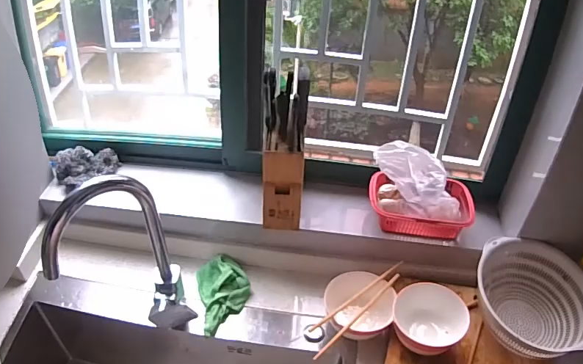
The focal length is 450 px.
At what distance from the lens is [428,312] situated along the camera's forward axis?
2.252 ft

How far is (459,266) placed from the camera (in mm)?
797

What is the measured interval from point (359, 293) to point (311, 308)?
0.327 ft

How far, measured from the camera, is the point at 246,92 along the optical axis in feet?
2.80

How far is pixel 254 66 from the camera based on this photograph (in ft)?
2.77

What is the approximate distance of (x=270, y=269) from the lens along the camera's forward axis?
0.89 metres

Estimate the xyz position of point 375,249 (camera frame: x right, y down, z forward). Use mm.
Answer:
(162, 130, 856)

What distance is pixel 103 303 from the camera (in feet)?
2.54

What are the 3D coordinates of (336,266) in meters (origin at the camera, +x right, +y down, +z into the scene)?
(0.087, 0.163, 0.865)

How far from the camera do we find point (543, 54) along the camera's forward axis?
2.278 ft

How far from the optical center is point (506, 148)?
32.17 inches

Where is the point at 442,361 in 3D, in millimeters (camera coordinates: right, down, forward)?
(251, 296, 678)

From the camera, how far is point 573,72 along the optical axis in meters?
0.62
